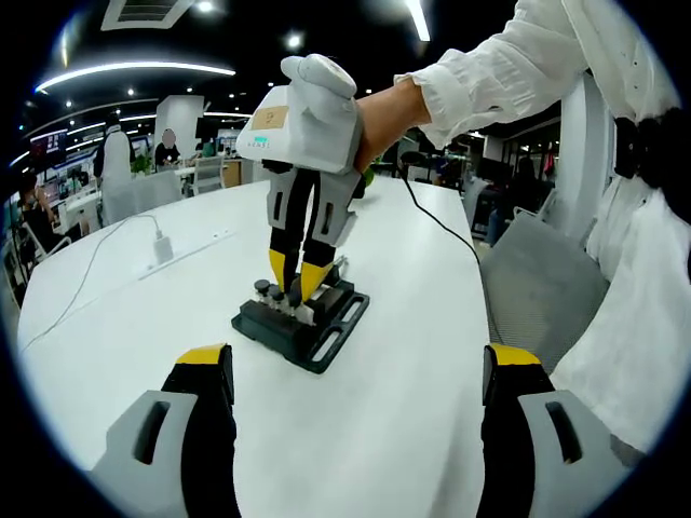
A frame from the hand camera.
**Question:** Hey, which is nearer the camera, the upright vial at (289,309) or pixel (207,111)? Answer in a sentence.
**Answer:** The upright vial at (289,309) sits closer.

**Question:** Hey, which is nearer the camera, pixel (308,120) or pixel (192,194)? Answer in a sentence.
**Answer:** Pixel (308,120) sits closer.

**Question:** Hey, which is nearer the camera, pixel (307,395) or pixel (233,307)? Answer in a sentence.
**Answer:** Pixel (307,395) sits closer.

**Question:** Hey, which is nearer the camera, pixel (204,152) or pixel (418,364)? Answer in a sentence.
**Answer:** Pixel (418,364) sits closer.

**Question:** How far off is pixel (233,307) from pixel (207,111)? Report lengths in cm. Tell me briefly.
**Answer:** ~667.7 centimetres

